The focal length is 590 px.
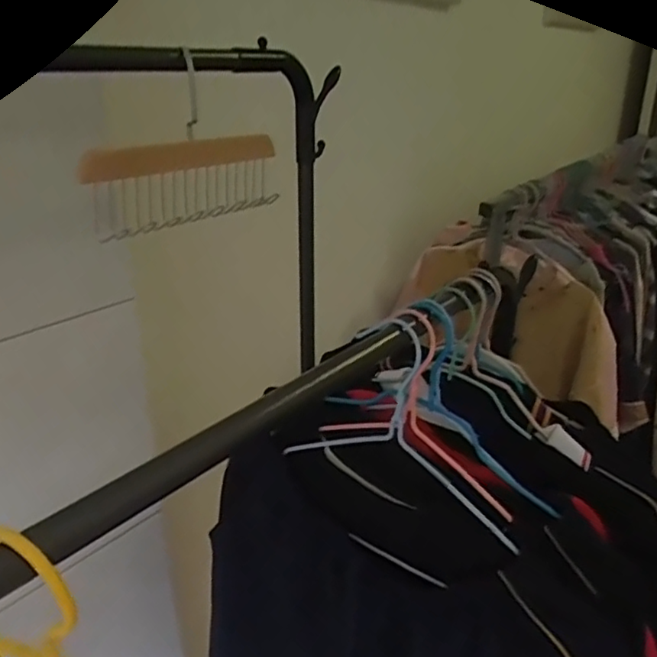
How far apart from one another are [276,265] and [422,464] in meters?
0.425

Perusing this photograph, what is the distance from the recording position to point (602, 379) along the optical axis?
4.063 ft

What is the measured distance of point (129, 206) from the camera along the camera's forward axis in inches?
23.04

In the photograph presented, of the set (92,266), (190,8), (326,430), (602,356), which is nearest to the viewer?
(326,430)

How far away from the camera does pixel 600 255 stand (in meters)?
1.292

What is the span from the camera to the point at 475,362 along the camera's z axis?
0.582 m

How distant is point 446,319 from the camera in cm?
50.5

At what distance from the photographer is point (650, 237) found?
1.622 metres

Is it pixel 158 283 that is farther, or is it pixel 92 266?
pixel 158 283

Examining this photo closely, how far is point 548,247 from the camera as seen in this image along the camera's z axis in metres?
1.263

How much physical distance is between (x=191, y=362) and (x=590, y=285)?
0.841 meters

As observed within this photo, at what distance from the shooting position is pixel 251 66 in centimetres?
68.1

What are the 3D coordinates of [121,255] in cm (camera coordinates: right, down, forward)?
(-22.7, -8.0, 65.2)

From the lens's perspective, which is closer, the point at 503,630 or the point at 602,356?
the point at 503,630

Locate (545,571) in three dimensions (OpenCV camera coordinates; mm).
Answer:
(160, 180, 441)

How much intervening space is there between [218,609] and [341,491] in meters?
0.238

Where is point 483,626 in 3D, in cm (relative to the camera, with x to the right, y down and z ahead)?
(12.1, 23.3, 46.4)

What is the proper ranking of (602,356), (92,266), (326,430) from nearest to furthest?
(326,430) → (92,266) → (602,356)

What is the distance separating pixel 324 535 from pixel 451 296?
0.823ft

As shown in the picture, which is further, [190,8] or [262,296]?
[262,296]

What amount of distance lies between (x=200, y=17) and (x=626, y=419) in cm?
110.6

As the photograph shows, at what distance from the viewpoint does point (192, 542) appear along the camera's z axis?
819 millimetres

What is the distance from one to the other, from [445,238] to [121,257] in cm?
96.9
